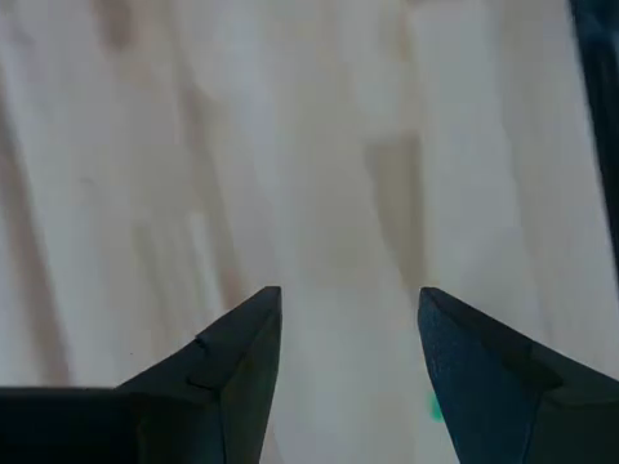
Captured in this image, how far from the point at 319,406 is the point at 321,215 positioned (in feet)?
0.364

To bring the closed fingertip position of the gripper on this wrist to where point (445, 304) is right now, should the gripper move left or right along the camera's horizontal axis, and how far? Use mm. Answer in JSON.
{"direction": "right", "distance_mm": 19}

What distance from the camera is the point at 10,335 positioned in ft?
0.759

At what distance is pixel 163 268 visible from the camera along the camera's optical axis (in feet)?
0.769

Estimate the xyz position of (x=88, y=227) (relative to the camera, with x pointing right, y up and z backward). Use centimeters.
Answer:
(-12.2, 0.2, -23.2)

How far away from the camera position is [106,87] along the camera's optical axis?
23.0cm

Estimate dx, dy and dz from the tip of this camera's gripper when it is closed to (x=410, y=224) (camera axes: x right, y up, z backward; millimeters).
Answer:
(46, 24, -132)

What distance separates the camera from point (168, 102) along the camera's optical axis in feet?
0.760

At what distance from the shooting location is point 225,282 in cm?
23.7

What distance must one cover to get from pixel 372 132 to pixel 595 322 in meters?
0.179

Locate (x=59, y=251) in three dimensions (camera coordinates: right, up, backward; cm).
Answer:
(-13.7, -1.1, -23.1)

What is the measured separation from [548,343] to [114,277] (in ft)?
0.843

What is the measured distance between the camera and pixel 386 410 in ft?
0.799

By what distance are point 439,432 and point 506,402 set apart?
0.204 meters

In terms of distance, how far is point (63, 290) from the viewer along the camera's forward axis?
0.232 meters

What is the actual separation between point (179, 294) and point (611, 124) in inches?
10.72

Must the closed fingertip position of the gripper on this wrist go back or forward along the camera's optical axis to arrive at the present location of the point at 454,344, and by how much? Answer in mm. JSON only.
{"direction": "back", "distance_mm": 23}

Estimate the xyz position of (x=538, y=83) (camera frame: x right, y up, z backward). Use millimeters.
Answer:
(135, 88, -242)

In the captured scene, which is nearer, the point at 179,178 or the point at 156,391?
the point at 156,391

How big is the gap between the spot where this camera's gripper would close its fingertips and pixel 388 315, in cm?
14.0

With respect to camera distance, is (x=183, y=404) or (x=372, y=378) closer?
(x=183, y=404)

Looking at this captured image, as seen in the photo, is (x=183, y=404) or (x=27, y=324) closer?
(x=183, y=404)

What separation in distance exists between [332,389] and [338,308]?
1.88 inches

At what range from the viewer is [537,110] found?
0.242 meters

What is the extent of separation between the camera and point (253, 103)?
234 millimetres
